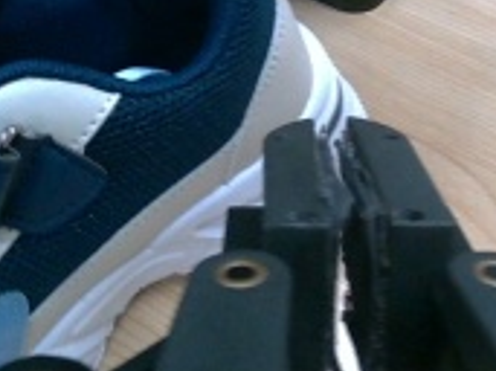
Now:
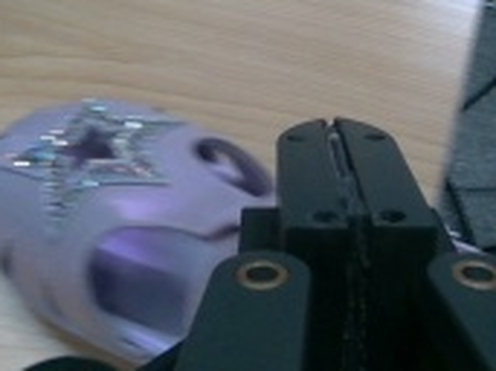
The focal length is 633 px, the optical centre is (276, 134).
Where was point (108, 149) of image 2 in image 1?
out of view
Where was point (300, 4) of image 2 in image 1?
out of view
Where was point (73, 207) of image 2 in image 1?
out of view
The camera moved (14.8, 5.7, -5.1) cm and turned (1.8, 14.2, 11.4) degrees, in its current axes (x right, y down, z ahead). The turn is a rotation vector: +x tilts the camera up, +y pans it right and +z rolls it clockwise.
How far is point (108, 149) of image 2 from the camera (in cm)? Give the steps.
In image 1: out of view, so can't triangulate
Depth ~ 16.9 cm
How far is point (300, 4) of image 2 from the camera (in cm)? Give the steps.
In image 1: out of view, so can't triangulate
Depth ~ 28.5 cm
